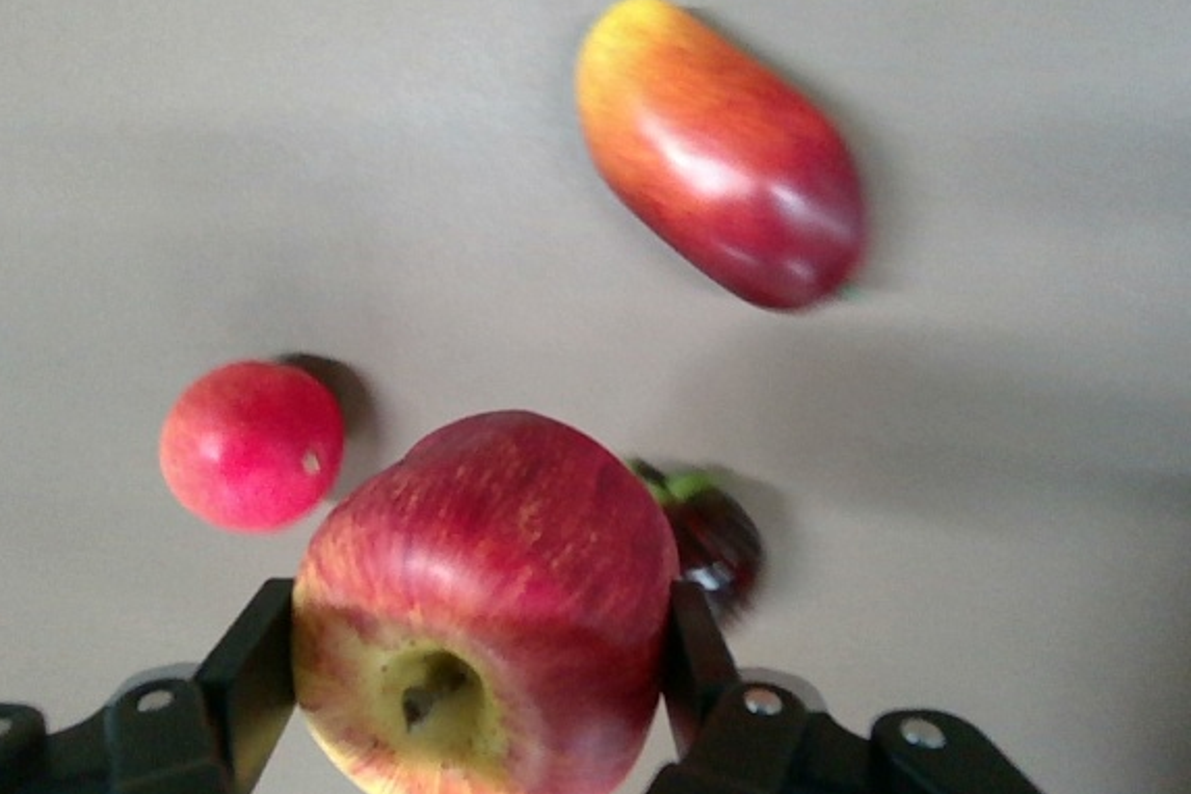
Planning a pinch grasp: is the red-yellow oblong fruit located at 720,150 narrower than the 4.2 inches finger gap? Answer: yep
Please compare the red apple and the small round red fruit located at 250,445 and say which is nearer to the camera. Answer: red apple
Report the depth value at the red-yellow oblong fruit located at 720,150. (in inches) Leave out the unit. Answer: 9.7
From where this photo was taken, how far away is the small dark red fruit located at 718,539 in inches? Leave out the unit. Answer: 11.4
